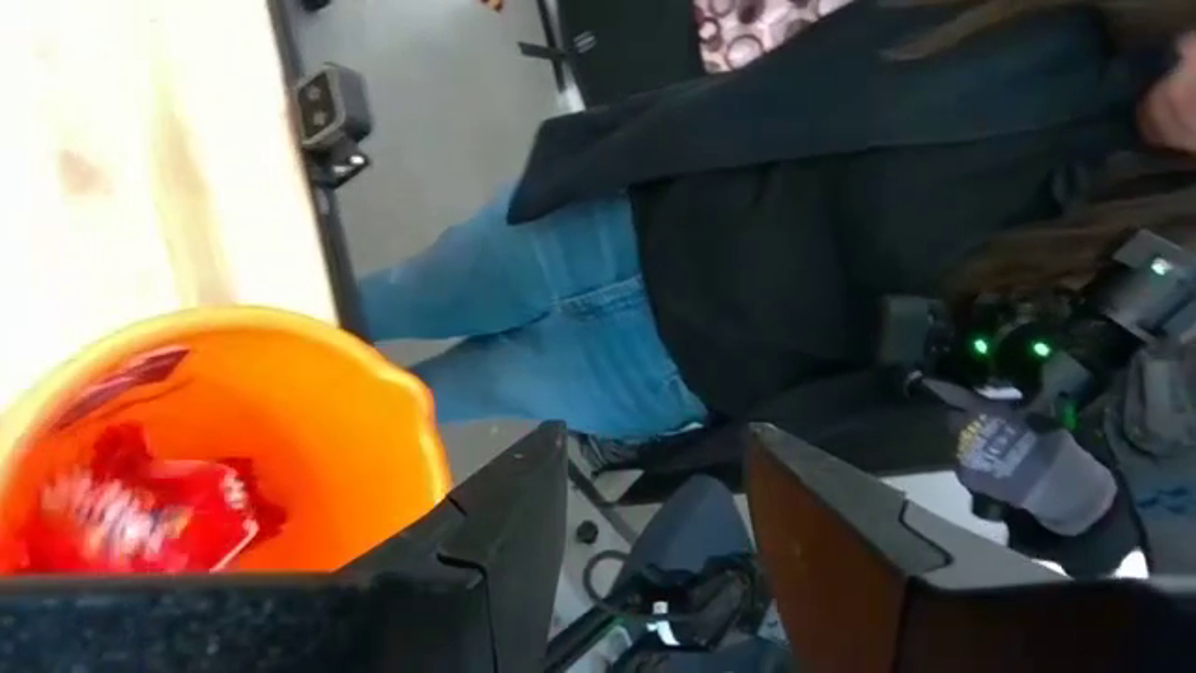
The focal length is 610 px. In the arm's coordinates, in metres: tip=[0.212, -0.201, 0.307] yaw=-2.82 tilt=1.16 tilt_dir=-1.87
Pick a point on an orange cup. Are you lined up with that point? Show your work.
Orange cup: at (355, 404)
Going straight down, the gripper lands at: (81, 578)
Gap right in the image ≈ 0.050 m
Gap up in the image ≈ 0.073 m
Image right, in the arm's axes = (cos(yaw), sin(yaw)) = (cos(-2.82), sin(-2.82)) = (-0.949, -0.316)
Image up, in the arm's axes = (-sin(yaw), cos(yaw)) = (0.316, -0.949)
Move = gap right * image right + gap up * image up = 0.050 * (-0.949, -0.316) + 0.073 * (0.316, -0.949) = (-0.024, -0.085) m
New position = tip + move = (0.212, -0.201) + (-0.024, -0.085) = (0.188, -0.286) m
Length of the move = sqrt((-0.024)^2 + (-0.085)^2) = 0.088 m
Lined up (within 0.02 m)? 0.088 >= 0.02, so no
